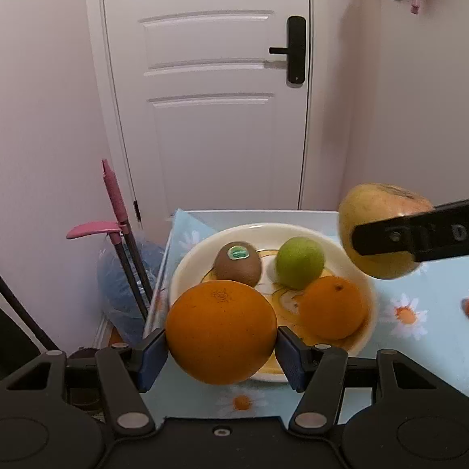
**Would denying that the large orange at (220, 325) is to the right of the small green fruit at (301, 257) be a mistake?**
no

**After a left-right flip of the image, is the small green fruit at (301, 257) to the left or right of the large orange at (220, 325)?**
left

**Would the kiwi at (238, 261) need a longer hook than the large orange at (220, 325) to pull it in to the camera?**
yes

